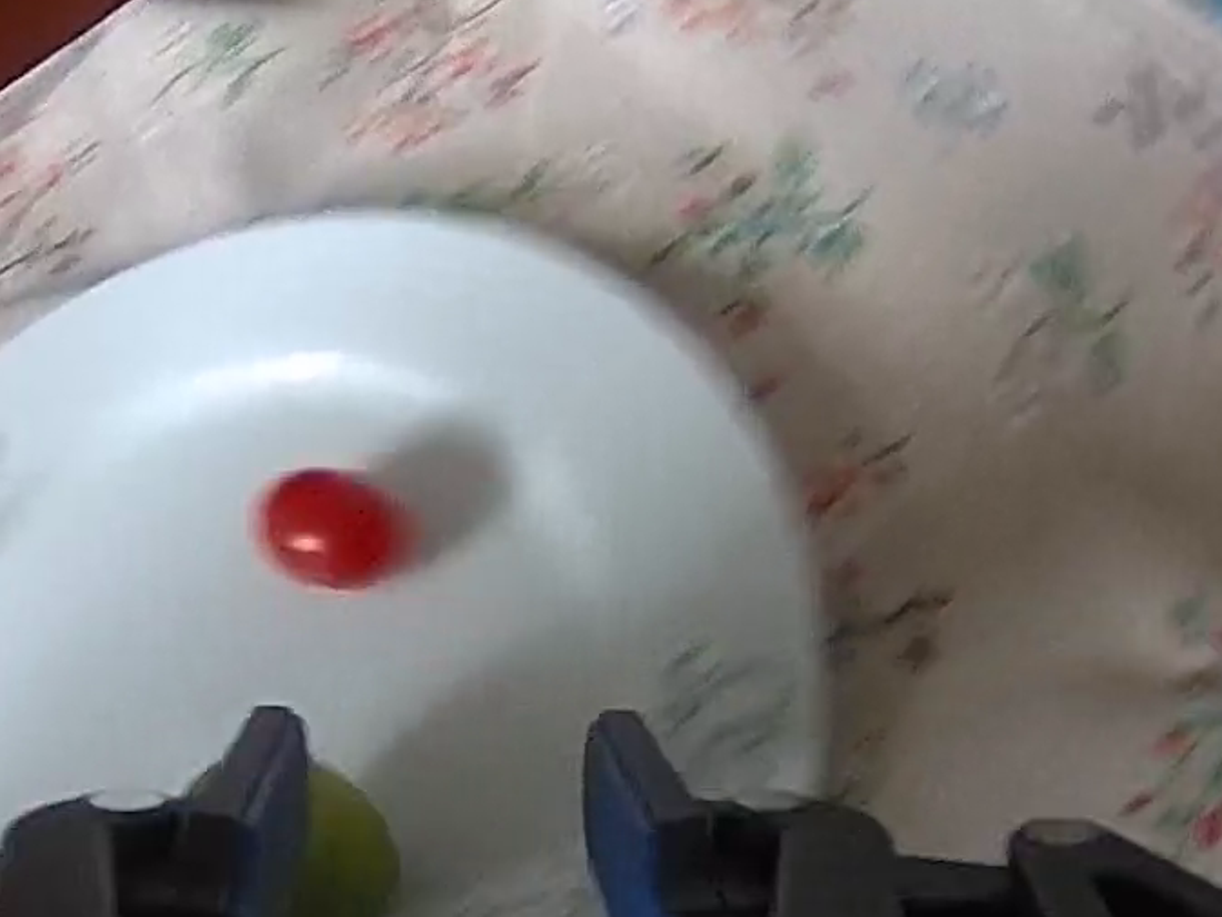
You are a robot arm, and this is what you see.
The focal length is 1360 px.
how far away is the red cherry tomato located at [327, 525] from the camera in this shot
8.7 in
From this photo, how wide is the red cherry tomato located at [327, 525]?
1.0 in
